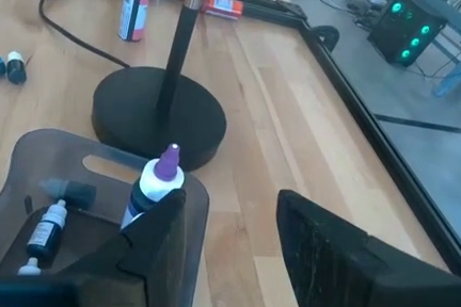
Q: In this wrist-cam shot, is the tray at (1, 202) right of the fingers?
A: no
Q: What's the along-axis gap between the gripper tips and the tray at (1, 202)? [inches]
A: 4.2 inches
